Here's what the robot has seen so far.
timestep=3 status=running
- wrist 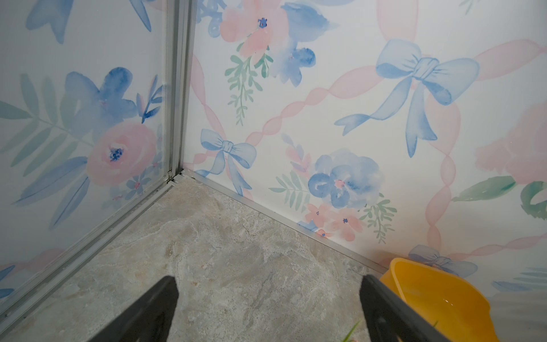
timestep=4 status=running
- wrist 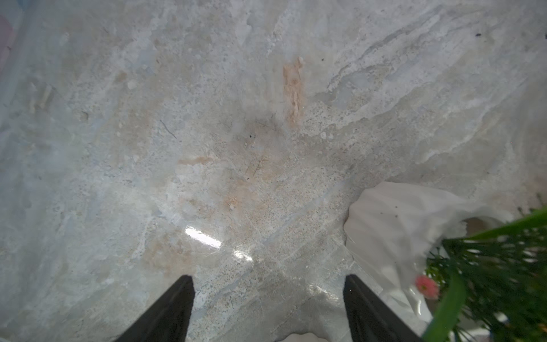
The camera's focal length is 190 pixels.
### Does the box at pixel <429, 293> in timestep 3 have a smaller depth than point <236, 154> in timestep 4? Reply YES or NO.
NO

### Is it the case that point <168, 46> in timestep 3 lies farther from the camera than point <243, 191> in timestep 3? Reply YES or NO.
NO

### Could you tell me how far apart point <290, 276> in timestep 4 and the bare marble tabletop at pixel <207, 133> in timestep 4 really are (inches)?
6.0 inches

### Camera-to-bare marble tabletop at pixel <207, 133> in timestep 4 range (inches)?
6.7 inches

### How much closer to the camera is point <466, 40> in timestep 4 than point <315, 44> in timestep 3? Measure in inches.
5.2 inches

